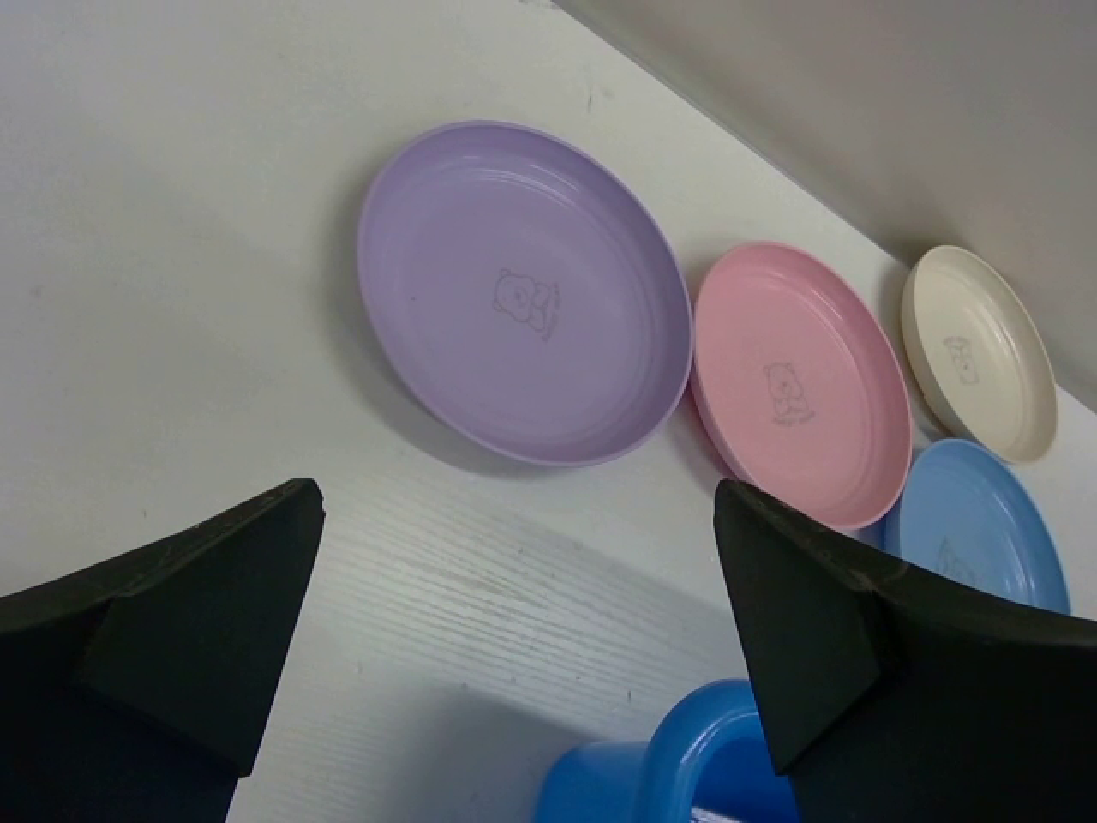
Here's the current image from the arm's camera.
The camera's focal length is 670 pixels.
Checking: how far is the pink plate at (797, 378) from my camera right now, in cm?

46.5 centimetres.

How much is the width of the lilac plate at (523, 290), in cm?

19.4 centimetres.

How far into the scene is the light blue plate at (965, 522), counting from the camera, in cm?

51.1 centimetres.

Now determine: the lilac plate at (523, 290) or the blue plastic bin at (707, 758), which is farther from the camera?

The lilac plate.

